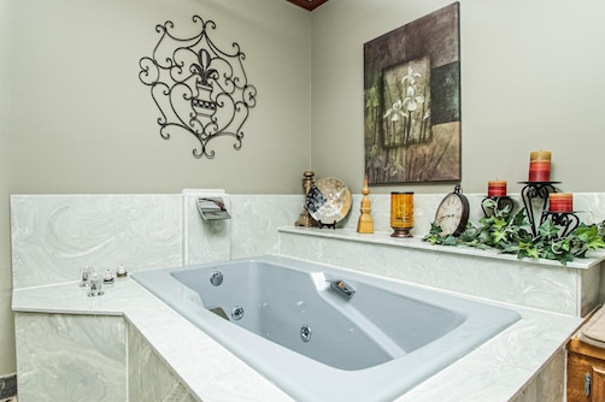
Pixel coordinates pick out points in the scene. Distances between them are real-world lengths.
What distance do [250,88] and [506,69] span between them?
4.98 ft

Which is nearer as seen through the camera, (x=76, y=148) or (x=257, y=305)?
(x=76, y=148)

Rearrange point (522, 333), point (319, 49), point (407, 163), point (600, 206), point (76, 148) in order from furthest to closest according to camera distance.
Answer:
point (319, 49) → point (407, 163) → point (76, 148) → point (600, 206) → point (522, 333)

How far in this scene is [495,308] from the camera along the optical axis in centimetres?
121

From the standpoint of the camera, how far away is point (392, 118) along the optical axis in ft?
6.71

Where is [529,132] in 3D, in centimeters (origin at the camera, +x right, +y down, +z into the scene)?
(103, -31, 155)

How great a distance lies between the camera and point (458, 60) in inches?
69.1

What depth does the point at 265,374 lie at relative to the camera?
29.5 inches

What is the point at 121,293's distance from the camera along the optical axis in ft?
4.63

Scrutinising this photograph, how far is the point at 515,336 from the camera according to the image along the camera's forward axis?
3.34ft

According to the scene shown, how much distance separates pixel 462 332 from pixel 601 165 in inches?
37.4

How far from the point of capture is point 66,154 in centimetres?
163

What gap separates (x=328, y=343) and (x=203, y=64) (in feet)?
5.89

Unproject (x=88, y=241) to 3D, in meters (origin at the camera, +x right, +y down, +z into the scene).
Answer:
(-1.11, 0.21, 1.66)

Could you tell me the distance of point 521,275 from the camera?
1.28 m

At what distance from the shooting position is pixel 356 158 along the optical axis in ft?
7.58

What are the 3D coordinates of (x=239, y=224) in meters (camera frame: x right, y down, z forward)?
(-0.43, 0.16, 2.20)

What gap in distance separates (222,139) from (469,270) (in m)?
1.61

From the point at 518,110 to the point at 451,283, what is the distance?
87 centimetres

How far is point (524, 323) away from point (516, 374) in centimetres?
40

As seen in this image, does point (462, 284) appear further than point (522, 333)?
Yes

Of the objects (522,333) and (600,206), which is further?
(600,206)

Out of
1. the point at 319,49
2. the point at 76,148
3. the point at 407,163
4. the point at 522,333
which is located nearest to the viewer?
the point at 522,333
